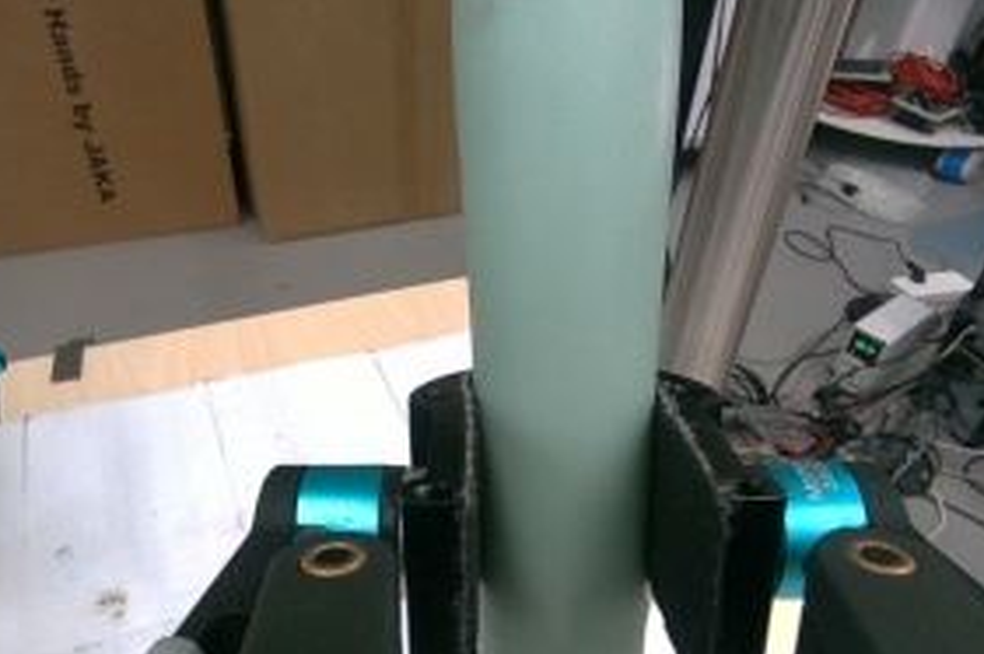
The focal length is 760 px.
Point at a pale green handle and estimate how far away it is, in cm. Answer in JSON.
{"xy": [565, 50], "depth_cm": 7.8}
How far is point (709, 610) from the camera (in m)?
0.080
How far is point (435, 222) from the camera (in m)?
2.117
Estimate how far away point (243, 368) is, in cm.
60.9
